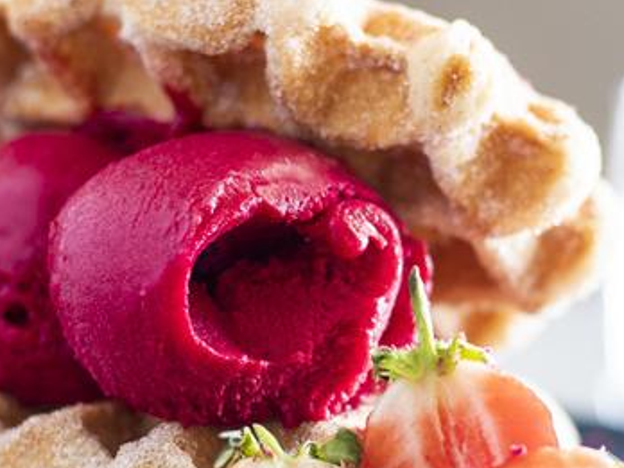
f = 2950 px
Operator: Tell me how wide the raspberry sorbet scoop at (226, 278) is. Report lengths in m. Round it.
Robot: about 0.05 metres
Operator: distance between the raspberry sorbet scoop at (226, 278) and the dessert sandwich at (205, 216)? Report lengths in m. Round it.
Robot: about 0.02 metres
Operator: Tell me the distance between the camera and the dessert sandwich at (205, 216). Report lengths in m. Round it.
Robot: about 0.41 metres
